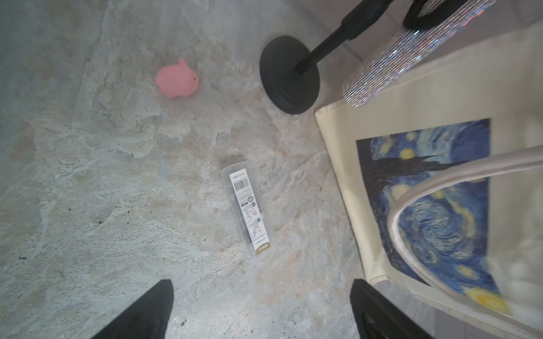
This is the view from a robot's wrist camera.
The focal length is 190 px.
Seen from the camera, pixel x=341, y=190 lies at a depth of 35.3 cm.
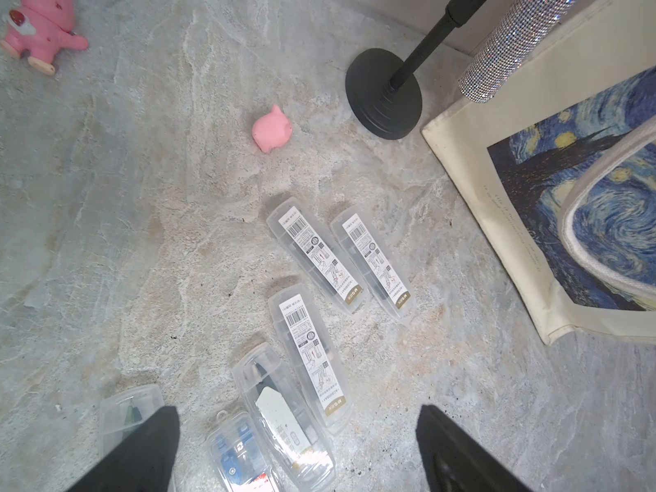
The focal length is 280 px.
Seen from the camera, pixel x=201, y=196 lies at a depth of 25.4 cm.
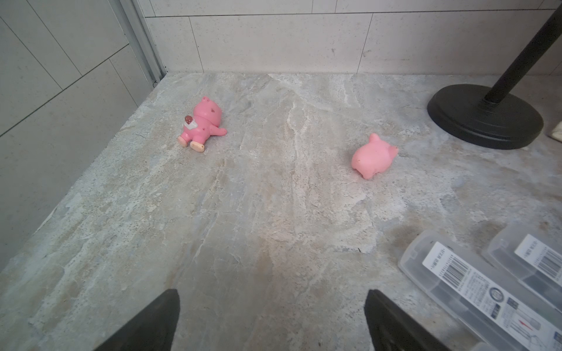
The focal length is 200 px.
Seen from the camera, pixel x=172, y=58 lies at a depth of 38.8 cm.
